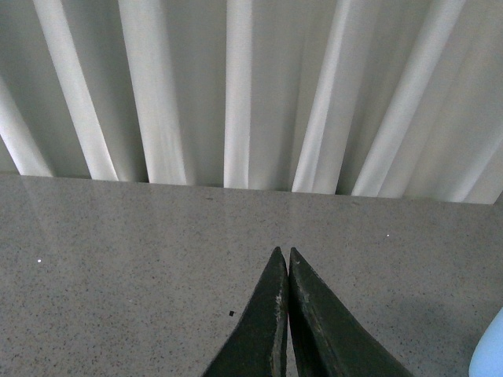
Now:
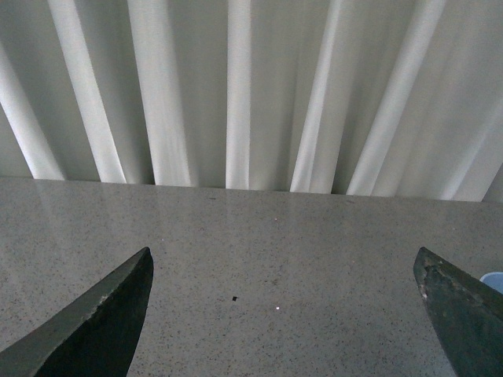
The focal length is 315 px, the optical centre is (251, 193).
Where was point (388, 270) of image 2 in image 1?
[397, 281]
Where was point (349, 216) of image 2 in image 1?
[354, 219]
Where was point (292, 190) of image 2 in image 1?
[294, 190]
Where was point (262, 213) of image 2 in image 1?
[261, 215]
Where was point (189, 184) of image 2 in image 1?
[185, 182]
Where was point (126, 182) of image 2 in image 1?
[117, 180]
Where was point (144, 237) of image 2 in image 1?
[135, 242]
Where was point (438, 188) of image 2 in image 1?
[448, 189]
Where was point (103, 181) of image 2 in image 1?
[93, 178]
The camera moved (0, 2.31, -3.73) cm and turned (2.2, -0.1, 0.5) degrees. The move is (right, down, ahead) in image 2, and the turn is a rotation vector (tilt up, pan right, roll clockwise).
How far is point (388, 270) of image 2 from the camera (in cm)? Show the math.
In image 1: (397, 281)
Lens distortion: small
Without the rotation = (397, 281) rotated by (-2.2, 0.1, -0.5) degrees = (400, 293)
Shift in y = 293 - 270 = 23 px
Pixels from centre = 293 - 193 = 100 px
Depth = (focal length * move down - pixels from centre * move ahead) / shift = (315 * 2.31 - 100 * (-3.73)) / 23 = (727.65 - (-373)) / 23 = 1100.65 / 23 = 47.9 cm
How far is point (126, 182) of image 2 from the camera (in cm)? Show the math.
In image 1: (117, 180)
Lens distortion: small
Without the rotation = (117, 180) rotated by (-2.2, 0.1, -0.5) degrees = (118, 193)
Shift in y = 193 - 182 = 11 px
Pixels from centre = 193 - 193 = 0 px
Depth = (focal length * move down - pixels from centre * move ahead) / shift = (315 * 2.31 - 0 * (-3.73)) / 11 = (727.65 - 0) / 11 = 727.65 / 11 = 66.1 cm
